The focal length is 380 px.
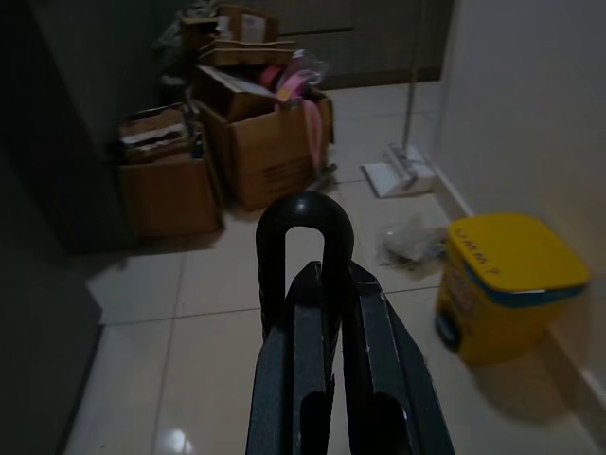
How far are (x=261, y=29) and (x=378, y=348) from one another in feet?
4.611

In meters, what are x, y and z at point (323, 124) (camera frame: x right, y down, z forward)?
(0.068, -0.336, 1.269)

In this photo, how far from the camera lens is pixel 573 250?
775mm

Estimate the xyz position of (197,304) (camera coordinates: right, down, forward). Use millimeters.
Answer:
(-296, 222, 1064)

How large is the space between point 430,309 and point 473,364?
174 mm

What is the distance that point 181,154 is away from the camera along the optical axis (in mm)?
1127

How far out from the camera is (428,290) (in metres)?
1.060

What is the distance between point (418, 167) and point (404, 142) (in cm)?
10.1

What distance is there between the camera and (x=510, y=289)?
0.702 m

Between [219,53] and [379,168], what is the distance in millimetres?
720

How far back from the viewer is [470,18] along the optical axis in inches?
40.87

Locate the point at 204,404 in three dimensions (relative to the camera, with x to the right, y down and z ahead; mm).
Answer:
(-223, 407, 859)

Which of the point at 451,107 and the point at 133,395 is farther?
the point at 451,107

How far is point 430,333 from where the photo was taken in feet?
3.152

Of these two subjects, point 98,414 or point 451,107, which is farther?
point 451,107

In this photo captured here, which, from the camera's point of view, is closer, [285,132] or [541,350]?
[541,350]

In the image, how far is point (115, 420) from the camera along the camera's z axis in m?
0.846

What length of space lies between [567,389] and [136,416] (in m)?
0.954

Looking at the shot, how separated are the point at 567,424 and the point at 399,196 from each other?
818mm

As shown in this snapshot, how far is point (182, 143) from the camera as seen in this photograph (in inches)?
44.04

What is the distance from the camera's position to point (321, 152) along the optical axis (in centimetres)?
132.1
